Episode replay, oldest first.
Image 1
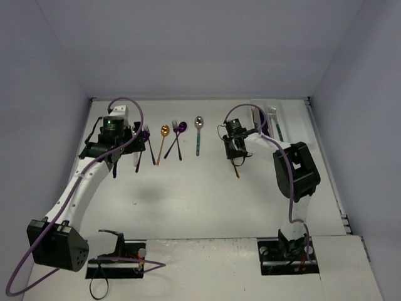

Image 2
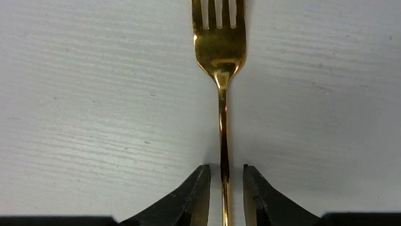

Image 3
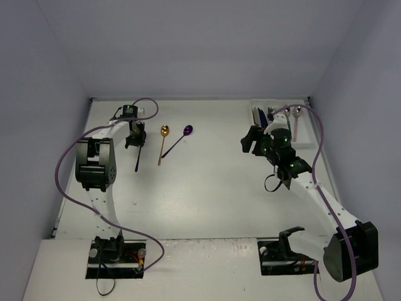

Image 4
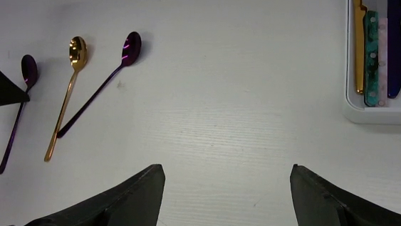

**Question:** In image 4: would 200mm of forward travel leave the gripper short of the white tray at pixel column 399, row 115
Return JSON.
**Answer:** {"value": false}

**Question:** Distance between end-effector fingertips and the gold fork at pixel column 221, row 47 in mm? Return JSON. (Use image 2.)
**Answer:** {"value_mm": 63}

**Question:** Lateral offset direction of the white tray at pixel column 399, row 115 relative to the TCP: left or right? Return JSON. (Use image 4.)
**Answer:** {"value": "right"}

